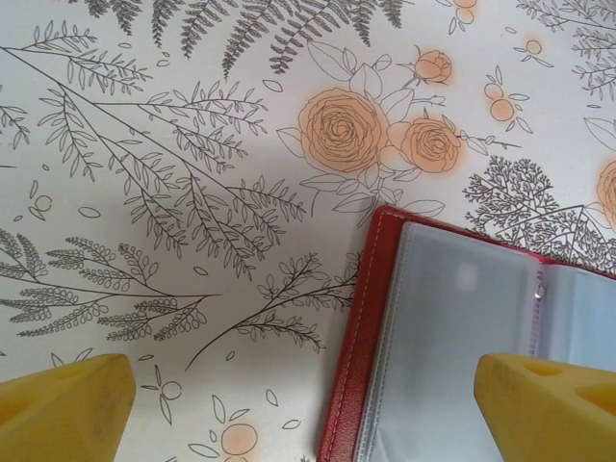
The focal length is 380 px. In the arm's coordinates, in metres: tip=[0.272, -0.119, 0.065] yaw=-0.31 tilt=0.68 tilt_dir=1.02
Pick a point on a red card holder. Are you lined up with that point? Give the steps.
Red card holder: pixel (360, 342)
Going straight down, the gripper lands at: (292, 348)
Error right in the picture ≈ 0.027 m
Error up in the picture ≈ 0.002 m
Picture right, in the arm's axes = (cos(yaw), sin(yaw)) = (cos(-0.31), sin(-0.31)) = (0.952, -0.305)
Picture up, in the arm's axes = (-sin(yaw), cos(yaw)) = (0.305, 0.952)
Move = error right × picture right + error up × picture up = 0.027 × (0.952, -0.305) + 0.002 × (0.305, 0.952) = (0.026, -0.006) m
Goal = tip + move = (0.272, -0.119) + (0.026, -0.006) = (0.298, -0.125) m
Length of the move = √(0.026² + (-0.006)²) = 0.027 m
Lined up (within 0.02 m)? 0.027 ≥ 0.02, so no
